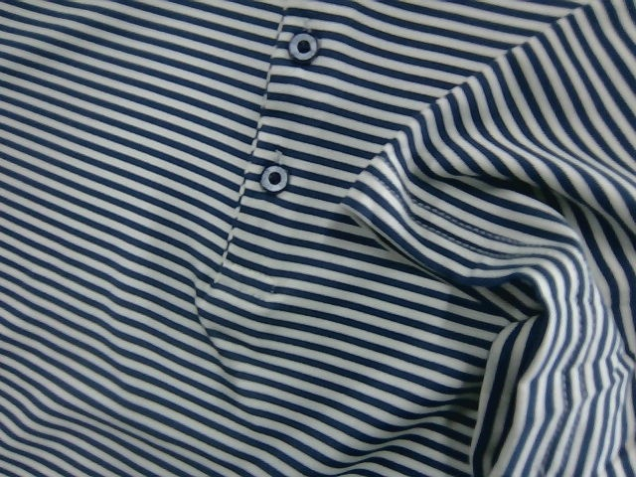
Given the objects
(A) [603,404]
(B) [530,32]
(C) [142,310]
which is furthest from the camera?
(C) [142,310]

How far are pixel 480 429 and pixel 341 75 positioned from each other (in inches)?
5.13

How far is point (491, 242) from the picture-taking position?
0.505ft

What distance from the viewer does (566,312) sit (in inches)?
5.28

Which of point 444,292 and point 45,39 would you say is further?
point 45,39

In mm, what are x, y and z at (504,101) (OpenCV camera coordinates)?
(64, -47, 159)

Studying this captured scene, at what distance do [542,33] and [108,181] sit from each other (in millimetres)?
171

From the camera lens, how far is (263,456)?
0.566 ft

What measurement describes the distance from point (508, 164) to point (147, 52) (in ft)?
0.477

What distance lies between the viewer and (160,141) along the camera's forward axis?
0.183 m

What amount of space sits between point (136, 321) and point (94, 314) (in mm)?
19

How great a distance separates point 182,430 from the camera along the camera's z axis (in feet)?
0.587

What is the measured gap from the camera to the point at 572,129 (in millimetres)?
155

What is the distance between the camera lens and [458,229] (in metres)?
0.158

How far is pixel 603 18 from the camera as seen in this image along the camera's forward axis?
0.509ft

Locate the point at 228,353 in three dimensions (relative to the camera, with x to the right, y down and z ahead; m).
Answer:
(-0.035, 0.044, 0.175)

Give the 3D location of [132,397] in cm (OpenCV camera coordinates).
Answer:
(-7.4, 6.4, 18.2)

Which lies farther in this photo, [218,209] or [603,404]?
[218,209]

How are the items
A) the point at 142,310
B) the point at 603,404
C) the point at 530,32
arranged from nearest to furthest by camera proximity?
the point at 603,404, the point at 530,32, the point at 142,310

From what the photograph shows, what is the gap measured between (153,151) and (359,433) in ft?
0.435

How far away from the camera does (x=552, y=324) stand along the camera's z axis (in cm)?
13.2

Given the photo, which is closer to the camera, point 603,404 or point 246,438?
point 603,404
